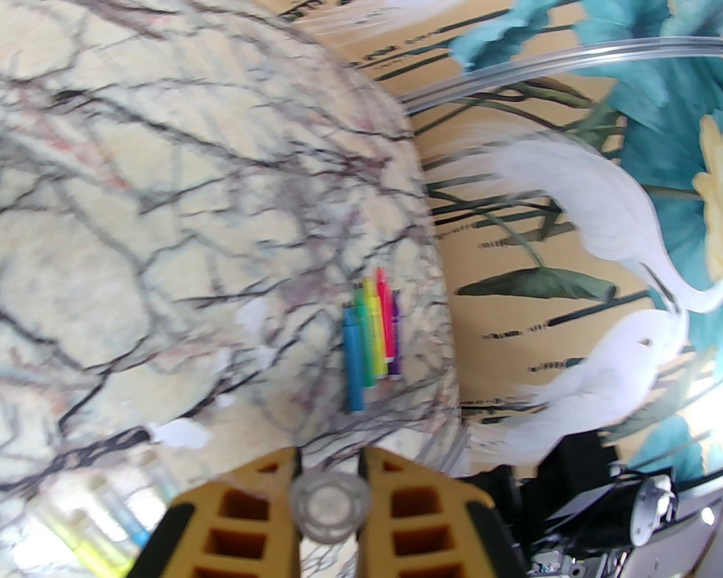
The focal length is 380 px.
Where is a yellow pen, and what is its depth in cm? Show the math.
Location: (370, 289)
Edge pixels: (370, 279), (382, 377)
Apparent size = sqrt((382 - 370)^2 + (377 - 279)^2) = 99 px
Actual size: about 12.0 cm
Depth = focal length * actual size / apparent size = 380 * 12.0 / 99 = 46.1 cm
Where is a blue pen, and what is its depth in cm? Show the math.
Location: (352, 332)
Edge pixels: (350, 304), (358, 411)
Apparent size = sqrt((358 - 350)^2 + (411 - 304)^2) = 107 px
Actual size: about 11.6 cm
Depth = focal length * actual size / apparent size = 380 * 11.6 / 107 = 41.2 cm
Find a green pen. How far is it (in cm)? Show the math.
Location: (362, 311)
Edge pixels: (360, 283), (371, 386)
Apparent size = sqrt((371 - 360)^2 + (386 - 283)^2) = 104 px
Actual size: about 12.1 cm
Depth = focal length * actual size / apparent size = 380 * 12.1 / 104 = 44.2 cm
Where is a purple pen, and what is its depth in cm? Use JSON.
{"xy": [395, 368], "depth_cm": 46.9}
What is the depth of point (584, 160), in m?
0.59
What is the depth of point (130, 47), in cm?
22.3
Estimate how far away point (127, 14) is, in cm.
21.8
